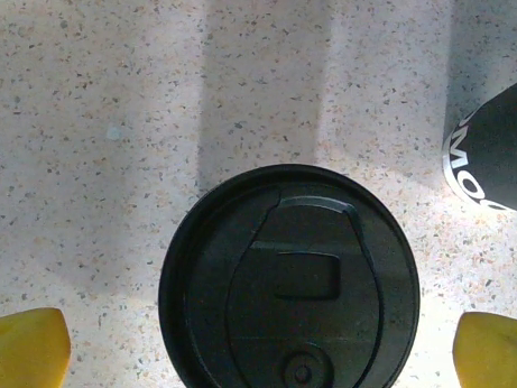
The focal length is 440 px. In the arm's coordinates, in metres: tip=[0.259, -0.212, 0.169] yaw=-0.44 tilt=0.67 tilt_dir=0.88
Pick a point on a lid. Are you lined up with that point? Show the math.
Lid: at (289, 298)
Spot straight below the gripper: (237, 312)
Offset right in the picture ≈ 0.016 m
Offset up in the picture ≈ 0.003 m
Picture right, in the arm's axes = (cos(yaw), sin(yaw)) = (cos(-0.44), sin(-0.44)) = (0.905, -0.426)
Picture up, in the arm's axes = (-sin(yaw), cos(yaw)) = (0.426, 0.905)
Move = offset right × picture right + offset up × picture up = 0.016 × (0.905, -0.426) + 0.003 × (0.426, 0.905) = (0.016, -0.004) m
New position = tip + move = (0.259, -0.212) + (0.016, -0.004) = (0.275, -0.216) m
Length of the move = √(0.016² + (-0.004)²) = 0.016 m
Lined up (within 0.02 m)? 0.016 < 0.02, so yes
